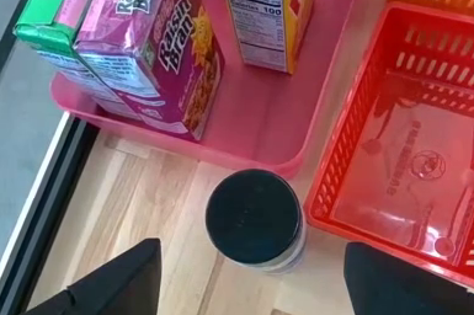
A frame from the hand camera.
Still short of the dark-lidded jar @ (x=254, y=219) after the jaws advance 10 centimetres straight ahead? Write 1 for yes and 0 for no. 0
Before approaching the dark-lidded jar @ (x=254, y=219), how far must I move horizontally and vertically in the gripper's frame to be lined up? 0.6 centimetres to the right, 2.0 centimetres down
